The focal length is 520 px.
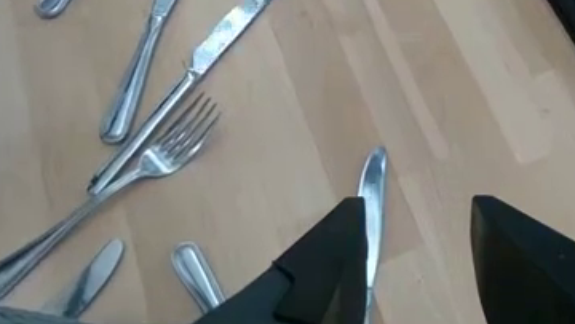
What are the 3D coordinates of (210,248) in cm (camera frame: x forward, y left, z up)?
(37.0, 5.1, -5.8)

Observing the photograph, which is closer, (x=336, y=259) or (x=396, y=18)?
(x=336, y=259)

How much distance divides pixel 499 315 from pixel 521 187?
31.8cm

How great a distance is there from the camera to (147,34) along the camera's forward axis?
428mm

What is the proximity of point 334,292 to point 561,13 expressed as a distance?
0.445 metres

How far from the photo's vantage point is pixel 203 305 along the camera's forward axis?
0.355 m

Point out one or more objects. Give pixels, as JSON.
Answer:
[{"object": "knife", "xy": [371, 197]}]

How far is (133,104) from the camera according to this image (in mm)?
405

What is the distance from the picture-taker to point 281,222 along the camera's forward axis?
37.3cm

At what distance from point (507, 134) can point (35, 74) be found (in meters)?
0.364

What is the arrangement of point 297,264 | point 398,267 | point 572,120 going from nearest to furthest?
point 297,264
point 398,267
point 572,120

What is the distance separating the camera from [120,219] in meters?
0.380

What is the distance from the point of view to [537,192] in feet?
1.213

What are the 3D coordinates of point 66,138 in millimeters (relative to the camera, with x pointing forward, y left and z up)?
(402, 156, 18)

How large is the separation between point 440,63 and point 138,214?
257mm

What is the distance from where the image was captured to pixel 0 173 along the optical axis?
1.295 ft

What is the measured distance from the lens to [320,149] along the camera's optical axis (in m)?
0.391

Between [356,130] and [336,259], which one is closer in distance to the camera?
[336,259]
